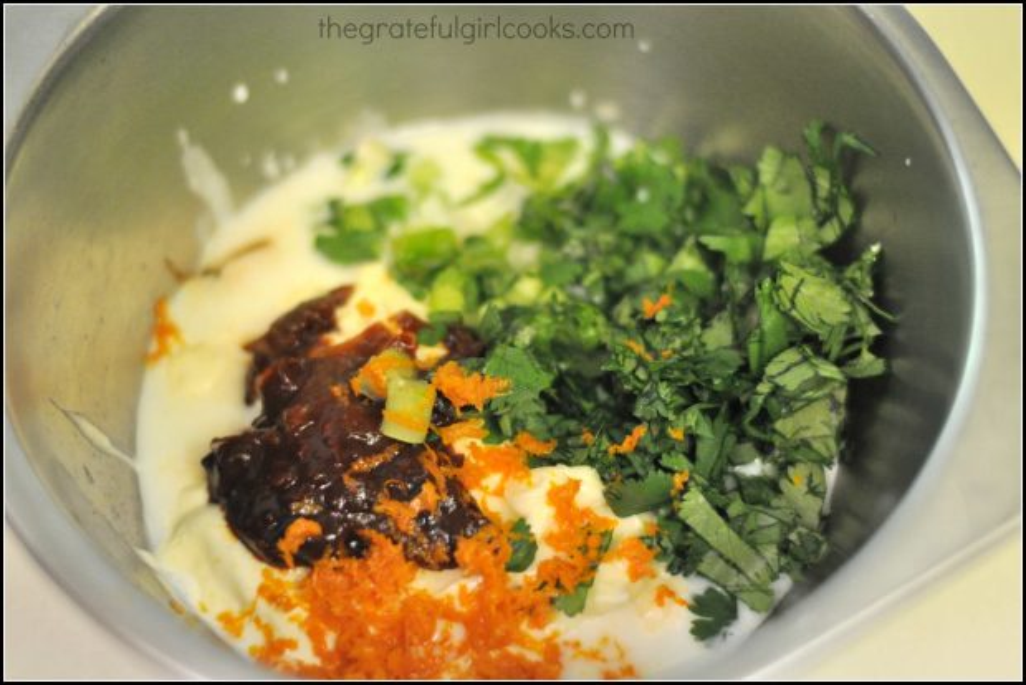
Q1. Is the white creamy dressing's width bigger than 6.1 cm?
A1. yep

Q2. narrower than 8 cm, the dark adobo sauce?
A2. yep

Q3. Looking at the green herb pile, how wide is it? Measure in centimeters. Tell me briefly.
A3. Close to 8.2 cm.

